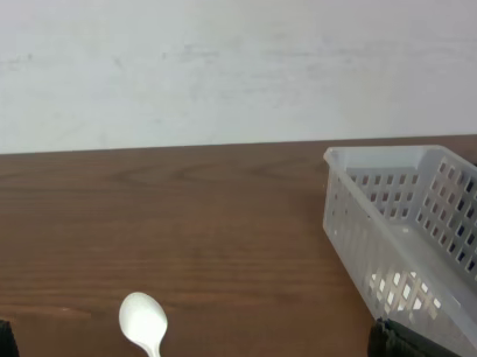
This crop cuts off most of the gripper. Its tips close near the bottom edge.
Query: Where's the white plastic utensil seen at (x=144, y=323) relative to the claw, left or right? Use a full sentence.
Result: To reach the white plastic utensil seen at (x=144, y=323), the hand has to go left.
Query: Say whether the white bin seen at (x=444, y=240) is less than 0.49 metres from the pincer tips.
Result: Yes
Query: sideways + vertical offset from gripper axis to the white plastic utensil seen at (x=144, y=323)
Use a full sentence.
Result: In gripper coordinates, pointing the fingers straight at the white plastic utensil seen at (x=144, y=323) calls for a shift of 0.034 metres left and 0.142 metres down.
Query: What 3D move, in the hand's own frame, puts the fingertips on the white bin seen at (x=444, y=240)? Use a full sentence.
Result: Using the gripper's own axes, the move from the fingertips to the white bin seen at (x=444, y=240) is 0.256 metres right, 0.122 metres down and 0.251 metres forward.
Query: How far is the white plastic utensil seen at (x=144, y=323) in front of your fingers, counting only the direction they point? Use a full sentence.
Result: The white plastic utensil seen at (x=144, y=323) lies ahead of the gripper tips, along the gripper axis, by 0.158 metres.
